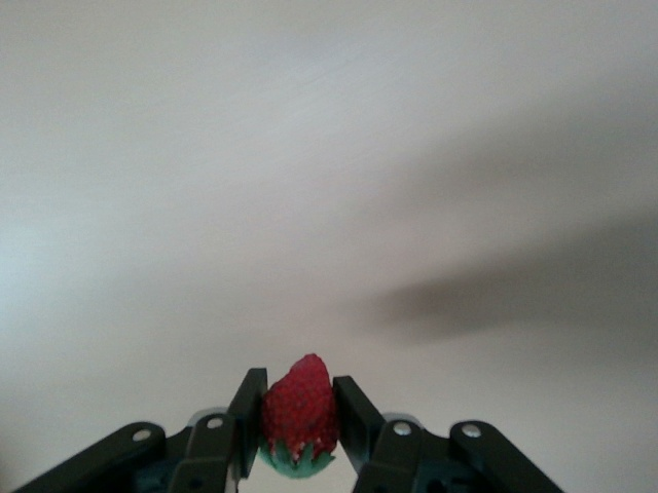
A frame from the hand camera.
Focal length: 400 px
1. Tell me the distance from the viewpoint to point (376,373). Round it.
From the lens, point (376,373) is about 10in away.
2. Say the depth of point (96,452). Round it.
The distance from the camera to point (96,452) is 4in.
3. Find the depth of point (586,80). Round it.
Looking through the camera, point (586,80) is about 7in away.
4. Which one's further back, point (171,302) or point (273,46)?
From the camera's viewpoint, the farther of point (171,302) and point (273,46) is point (171,302).
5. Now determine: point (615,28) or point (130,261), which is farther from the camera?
Between point (615,28) and point (130,261), the more distant from the lens is point (130,261).
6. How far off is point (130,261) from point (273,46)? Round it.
The 3D distance between point (273,46) and point (130,261) comes to 7in.
